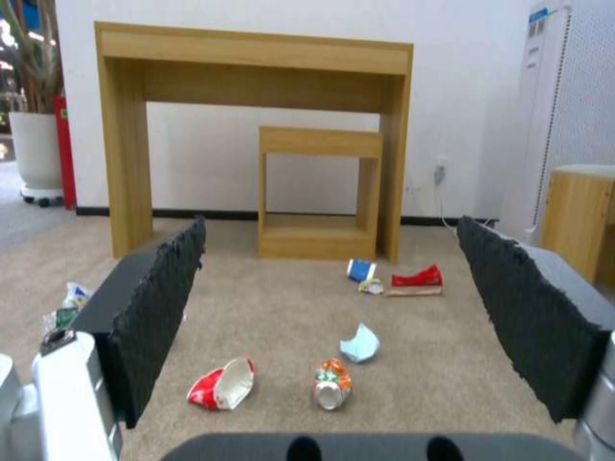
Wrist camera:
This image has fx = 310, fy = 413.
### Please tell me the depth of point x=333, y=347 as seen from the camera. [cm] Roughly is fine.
90 centimeters

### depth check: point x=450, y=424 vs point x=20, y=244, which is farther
point x=20, y=244

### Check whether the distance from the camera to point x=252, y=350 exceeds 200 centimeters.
nope

